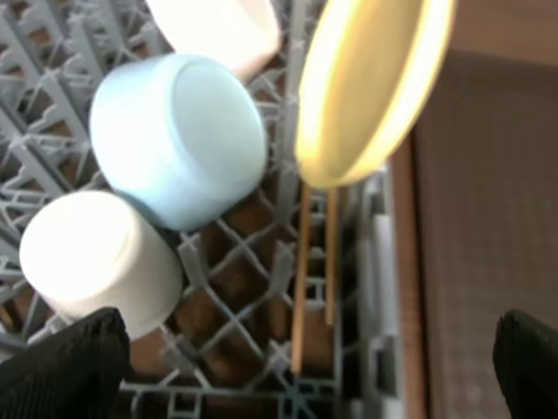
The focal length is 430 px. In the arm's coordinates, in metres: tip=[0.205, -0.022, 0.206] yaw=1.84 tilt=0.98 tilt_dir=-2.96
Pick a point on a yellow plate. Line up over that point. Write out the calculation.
Yellow plate: pixel (380, 40)
Where the gripper would land: (262, 391)
Gap right in the image ≈ 0.066 m
Gap up in the image ≈ 0.220 m
Image right, in the arm's axes = (cos(yaw), sin(yaw)) = (cos(1.84), sin(1.84)) = (-0.266, 0.964)
Image up, in the arm's axes = (-sin(yaw), cos(yaw)) = (-0.964, -0.266)
Move = gap right × image right + gap up × image up = 0.066 × (-0.266, 0.964) + 0.220 × (-0.964, -0.266) = (-0.230, 0.005) m
Target = tip + move = (0.205, -0.022) + (-0.230, 0.005) = (-0.025, -0.017) m
Length of the move = √((-0.230)² + 0.005²) = 0.230 m
Lined up already (within 0.02 m)? 0.230 ≥ 0.02, so no
